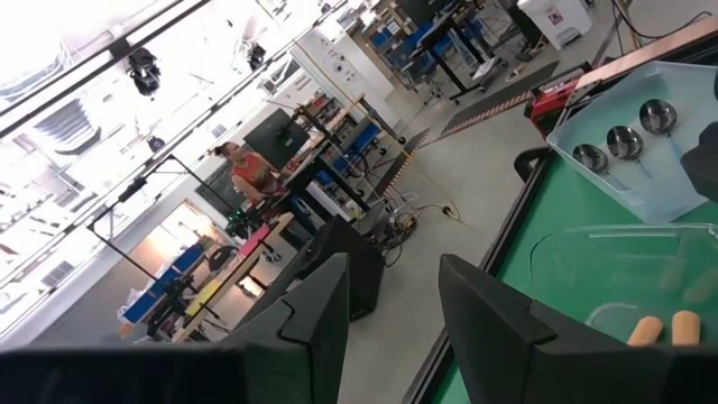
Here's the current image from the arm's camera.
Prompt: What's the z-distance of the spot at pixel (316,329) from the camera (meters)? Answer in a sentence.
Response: The distance between the lens and the spot at pixel (316,329) is 0.063 meters.

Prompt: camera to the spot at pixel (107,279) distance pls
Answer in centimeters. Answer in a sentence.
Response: The spot at pixel (107,279) sits 366.8 centimeters from the camera.

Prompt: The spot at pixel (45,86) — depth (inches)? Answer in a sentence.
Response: The spot at pixel (45,86) sits 119.3 inches from the camera.

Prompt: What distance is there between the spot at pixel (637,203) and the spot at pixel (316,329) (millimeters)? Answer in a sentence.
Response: Between the spot at pixel (637,203) and the spot at pixel (316,329), the distance is 484 millimeters.

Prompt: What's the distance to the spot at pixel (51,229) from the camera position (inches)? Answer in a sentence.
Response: The camera is separated from the spot at pixel (51,229) by 141.2 inches.

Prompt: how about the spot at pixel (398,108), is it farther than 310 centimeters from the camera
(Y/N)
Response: Y

